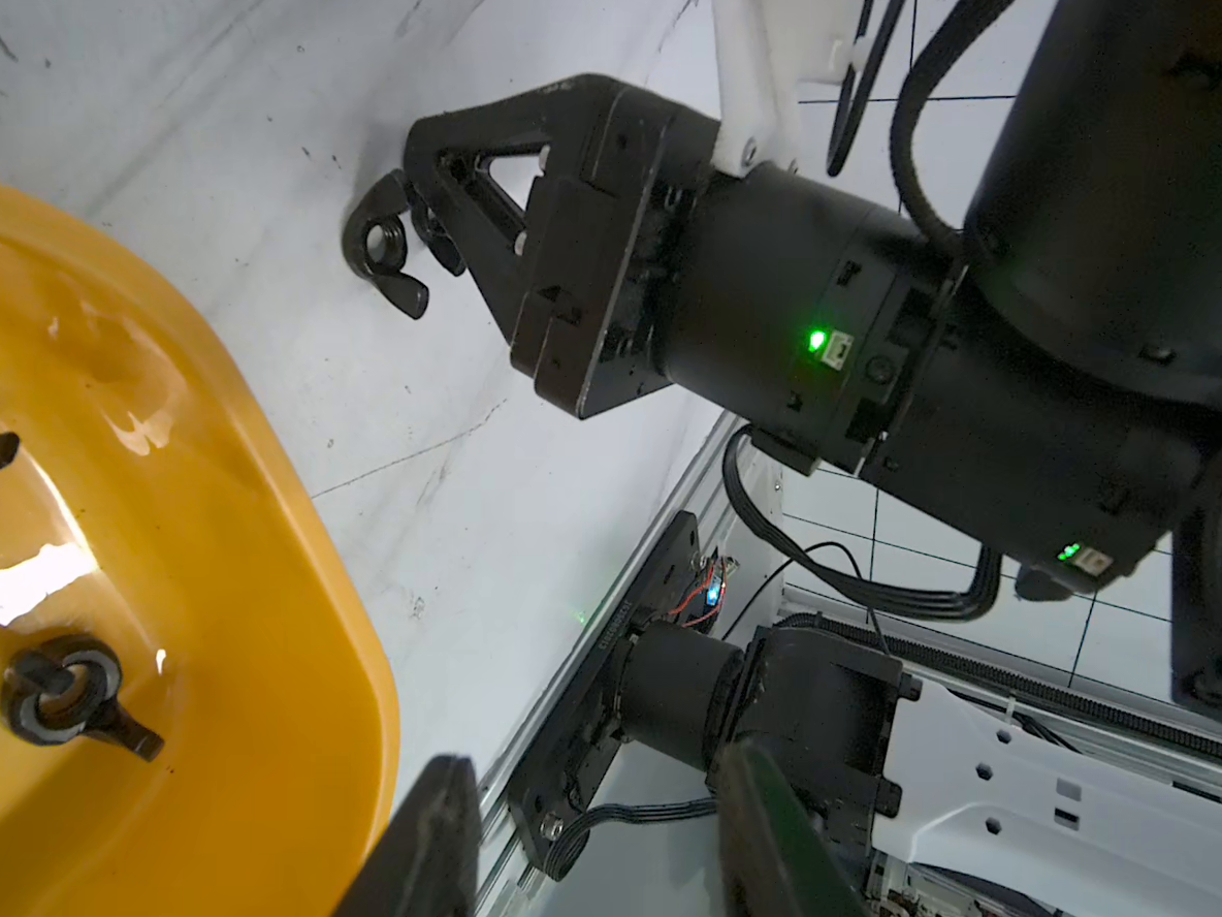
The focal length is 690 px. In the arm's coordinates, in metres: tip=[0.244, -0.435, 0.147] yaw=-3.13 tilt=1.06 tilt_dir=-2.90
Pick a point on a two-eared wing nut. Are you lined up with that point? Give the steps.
Two-eared wing nut: pixel (390, 251)
Where the gripper would land if lowered vertically: (131, 565)
Offset right in the picture ≈ 0.089 m
Offset up in the picture ≈ 0.053 m
Picture right, in the arm's axes = (cos(yaw), sin(yaw)) = (cos(-3.13), sin(-3.13)) = (-1.000, -0.012)
Picture up, in the arm's axes = (-sin(yaw), cos(yaw)) = (0.012, -1.000)
Move = offset right × picture right + offset up × picture up = 0.089 × (-1.000, -0.012) + 0.053 × (0.012, -1.000) = (-0.088, -0.054) m
New position = tip + move = (0.244, -0.435) + (-0.088, -0.054) = (0.156, -0.489) m
Distance to move = √((-0.088)² + (-0.054)²) = 0.103 m
Lined up (within 0.02 m)? 0.103 ≥ 0.02, so no
